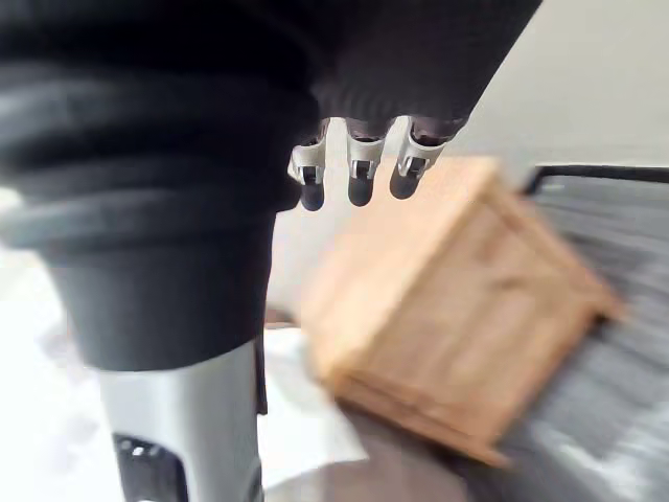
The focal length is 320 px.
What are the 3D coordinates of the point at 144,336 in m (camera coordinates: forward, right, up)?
(0.057, -0.033, -0.013)

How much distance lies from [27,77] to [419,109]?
0.276 ft

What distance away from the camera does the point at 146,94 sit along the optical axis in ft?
0.142

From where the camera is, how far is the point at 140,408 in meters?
0.062

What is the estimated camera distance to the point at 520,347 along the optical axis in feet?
1.661

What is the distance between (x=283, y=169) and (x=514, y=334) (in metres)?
0.540

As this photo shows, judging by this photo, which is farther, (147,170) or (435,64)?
(435,64)

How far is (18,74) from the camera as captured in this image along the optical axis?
0.039 m

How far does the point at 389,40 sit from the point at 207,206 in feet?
0.162

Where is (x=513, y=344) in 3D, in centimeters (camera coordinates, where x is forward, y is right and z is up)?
(49.9, 29.5, -12.8)

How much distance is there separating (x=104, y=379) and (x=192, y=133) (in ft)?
0.165

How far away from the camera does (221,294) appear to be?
6.1 cm

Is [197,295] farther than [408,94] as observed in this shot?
No

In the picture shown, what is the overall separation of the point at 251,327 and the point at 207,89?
0.150 ft

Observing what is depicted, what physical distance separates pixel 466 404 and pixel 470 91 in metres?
0.534

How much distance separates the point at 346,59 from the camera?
0.063m

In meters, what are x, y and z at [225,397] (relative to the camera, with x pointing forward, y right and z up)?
(0.066, -0.021, -0.028)

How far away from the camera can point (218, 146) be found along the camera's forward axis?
0.166ft

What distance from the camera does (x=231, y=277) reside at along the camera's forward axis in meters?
0.061

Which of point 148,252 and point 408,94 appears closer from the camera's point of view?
point 148,252

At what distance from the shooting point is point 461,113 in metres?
0.096
